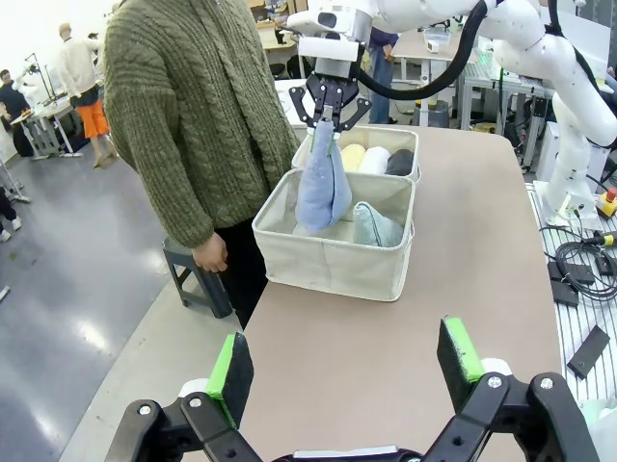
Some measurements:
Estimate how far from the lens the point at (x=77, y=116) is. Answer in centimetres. 387.3cm
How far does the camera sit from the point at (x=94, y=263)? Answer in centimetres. 217.1cm
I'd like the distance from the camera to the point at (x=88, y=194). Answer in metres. 2.915m
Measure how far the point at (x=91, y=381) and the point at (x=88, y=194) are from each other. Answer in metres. 2.093m
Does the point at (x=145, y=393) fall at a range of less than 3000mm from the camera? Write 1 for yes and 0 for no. 1
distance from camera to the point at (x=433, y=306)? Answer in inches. 24.4in
